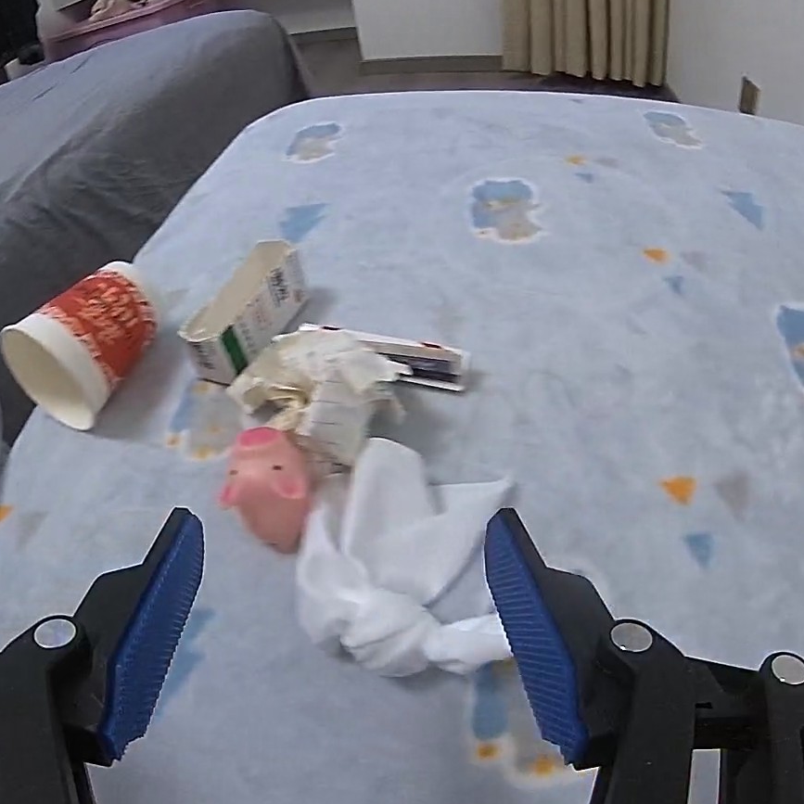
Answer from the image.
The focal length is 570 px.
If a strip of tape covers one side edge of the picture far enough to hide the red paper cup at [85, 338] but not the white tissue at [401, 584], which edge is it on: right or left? left
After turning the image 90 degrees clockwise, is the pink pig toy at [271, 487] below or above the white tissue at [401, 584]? above
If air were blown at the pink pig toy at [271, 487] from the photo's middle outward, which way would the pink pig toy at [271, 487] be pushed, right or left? left
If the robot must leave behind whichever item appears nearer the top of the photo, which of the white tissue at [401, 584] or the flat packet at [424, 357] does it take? the white tissue
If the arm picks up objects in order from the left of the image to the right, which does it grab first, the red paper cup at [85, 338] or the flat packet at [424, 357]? the red paper cup
